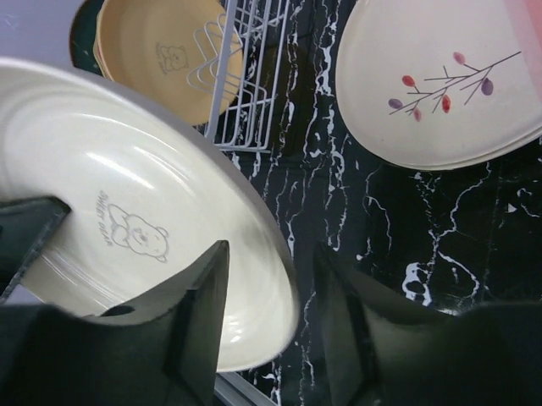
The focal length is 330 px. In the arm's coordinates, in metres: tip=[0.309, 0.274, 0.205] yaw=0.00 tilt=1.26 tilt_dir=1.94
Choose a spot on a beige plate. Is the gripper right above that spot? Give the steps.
Beige plate: pixel (149, 50)
Going straight down, the gripper lands at: (270, 249)
Offset right in the picture ≈ -0.300 m
Offset up in the picture ≈ 0.301 m
Picture right, in the arm's axes = (cos(yaw), sin(yaw)) = (cos(0.00), sin(0.00)) = (1.000, 0.000)
Picture up, in the arm's axes = (-sin(yaw), cos(yaw)) = (0.000, 1.000)
Move = offset right × picture right + offset up × picture up = -0.300 × (1.000, 0.000) + 0.301 × (0.000, 1.000) = (-0.300, 0.301) m
Goal = tip + move = (0.309, 0.274) + (-0.300, 0.301) = (0.009, 0.575) m
Distance to move = √((-0.300)² + 0.301²) = 0.425 m
Lined up (within 0.02 m)? 0.425 ≥ 0.02, so no
